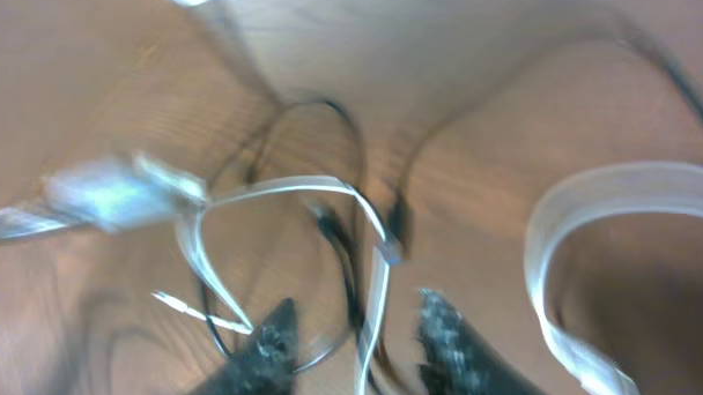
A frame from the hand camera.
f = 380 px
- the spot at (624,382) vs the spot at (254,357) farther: The spot at (624,382).
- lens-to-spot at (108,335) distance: 36.8 cm.
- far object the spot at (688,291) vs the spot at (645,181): The spot at (645,181).
